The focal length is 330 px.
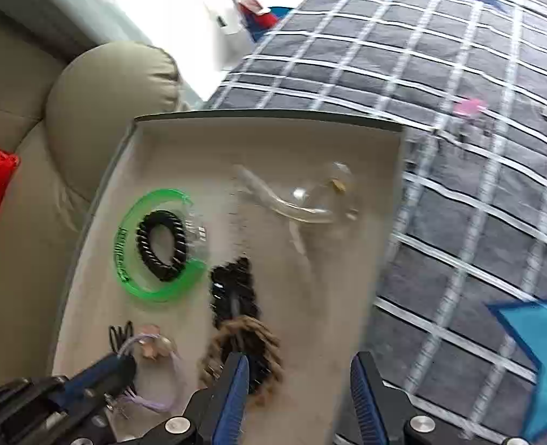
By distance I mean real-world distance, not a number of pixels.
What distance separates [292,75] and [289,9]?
1185mm

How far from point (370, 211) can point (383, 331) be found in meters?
0.069

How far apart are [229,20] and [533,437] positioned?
55.75 inches

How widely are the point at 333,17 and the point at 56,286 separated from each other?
53.4cm

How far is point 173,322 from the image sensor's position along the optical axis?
8.07 inches

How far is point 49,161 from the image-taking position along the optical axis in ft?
1.676

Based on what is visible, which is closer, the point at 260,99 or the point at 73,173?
the point at 260,99

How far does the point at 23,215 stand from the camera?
48.1 centimetres

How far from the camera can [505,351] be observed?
0.453 ft

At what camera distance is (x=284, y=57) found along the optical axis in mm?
269

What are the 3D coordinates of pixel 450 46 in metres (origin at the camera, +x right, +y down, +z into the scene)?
(0.143, -0.157, 0.225)

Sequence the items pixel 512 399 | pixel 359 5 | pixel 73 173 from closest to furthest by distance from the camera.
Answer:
pixel 512 399 → pixel 359 5 → pixel 73 173

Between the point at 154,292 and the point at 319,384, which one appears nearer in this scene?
the point at 319,384

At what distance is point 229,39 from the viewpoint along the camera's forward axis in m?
1.178

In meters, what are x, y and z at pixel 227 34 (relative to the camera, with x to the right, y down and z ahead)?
(-0.192, -0.752, 1.161)

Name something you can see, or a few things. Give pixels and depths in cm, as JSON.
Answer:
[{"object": "quilt", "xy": [495, 213], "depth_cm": 16.7}, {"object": "braided tan clip", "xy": [271, 346], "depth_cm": 16.5}]

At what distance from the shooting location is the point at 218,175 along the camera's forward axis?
9.26 inches

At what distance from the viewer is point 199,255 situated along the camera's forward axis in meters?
0.205
